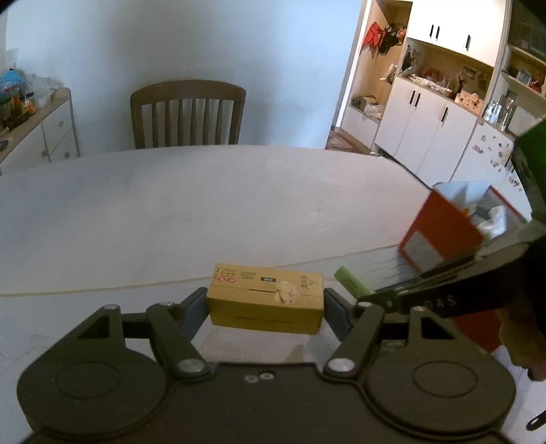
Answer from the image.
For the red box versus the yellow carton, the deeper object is the red box.
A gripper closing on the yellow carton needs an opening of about 3 cm.
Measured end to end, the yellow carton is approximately 6 cm.
